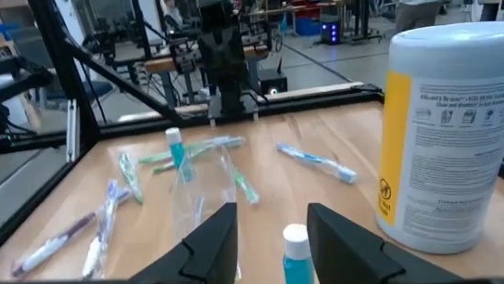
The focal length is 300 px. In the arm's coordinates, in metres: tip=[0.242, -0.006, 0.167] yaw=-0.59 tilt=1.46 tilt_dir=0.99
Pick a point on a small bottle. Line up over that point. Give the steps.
Small bottle: pixel (297, 263)
Where the gripper would land: below the picture
Offset right in the picture ≈ 0.014 m
Offset up in the picture ≈ 0.090 m
Picture right, in the arm's axes = (cos(yaw), sin(yaw)) = (cos(-0.59), sin(-0.59)) = (0.831, -0.556)
Picture up, in the arm's axes = (-sin(yaw), cos(yaw)) = (0.556, 0.831)
Move = offset right × picture right + offset up × picture up = 0.014 × (0.831, -0.556) + 0.090 × (0.556, 0.831) = (0.062, 0.067) m
New position = tip + move = (0.242, -0.006) + (0.062, 0.067) = (0.304, 0.061) m
Length of the move = √(0.062² + 0.067²) = 0.091 m
Already lined up (within 0.02 m)? 0.091 ≥ 0.02, so no
